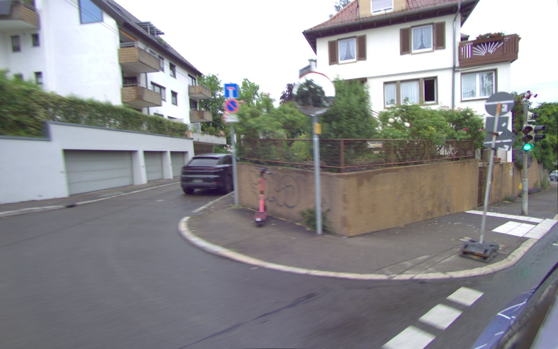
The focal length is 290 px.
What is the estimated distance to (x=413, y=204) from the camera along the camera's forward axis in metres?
7.54

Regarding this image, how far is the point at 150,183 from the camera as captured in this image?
17.5 m

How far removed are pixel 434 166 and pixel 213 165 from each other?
770 centimetres

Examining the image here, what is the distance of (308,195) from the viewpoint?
6.62 meters

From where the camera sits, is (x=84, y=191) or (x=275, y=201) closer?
(x=275, y=201)

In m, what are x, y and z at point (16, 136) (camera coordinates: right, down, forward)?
(-9.44, -1.22, 10.53)

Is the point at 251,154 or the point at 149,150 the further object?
the point at 149,150

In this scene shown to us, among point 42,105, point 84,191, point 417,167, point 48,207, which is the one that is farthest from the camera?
point 84,191

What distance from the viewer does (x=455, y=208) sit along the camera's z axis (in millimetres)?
9503

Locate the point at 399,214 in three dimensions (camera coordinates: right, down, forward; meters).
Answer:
(3.08, 1.03, 7.12)

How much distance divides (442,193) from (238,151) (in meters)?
6.32

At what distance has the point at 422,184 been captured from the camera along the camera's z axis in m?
7.84

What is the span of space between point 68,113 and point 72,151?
166 cm

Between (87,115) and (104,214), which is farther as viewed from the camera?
(87,115)

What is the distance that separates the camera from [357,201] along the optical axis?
5983 millimetres

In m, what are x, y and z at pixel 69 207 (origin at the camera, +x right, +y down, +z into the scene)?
(-6.91, 1.18, 9.69)

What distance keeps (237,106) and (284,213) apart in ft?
11.1

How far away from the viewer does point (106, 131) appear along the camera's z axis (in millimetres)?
14861

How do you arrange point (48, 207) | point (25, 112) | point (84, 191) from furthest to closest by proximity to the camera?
1. point (84, 191)
2. point (25, 112)
3. point (48, 207)

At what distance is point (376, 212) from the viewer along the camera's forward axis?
6.42 m

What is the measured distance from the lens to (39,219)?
7589 mm

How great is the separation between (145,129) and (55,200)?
8814 millimetres

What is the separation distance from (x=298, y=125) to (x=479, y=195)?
857 centimetres
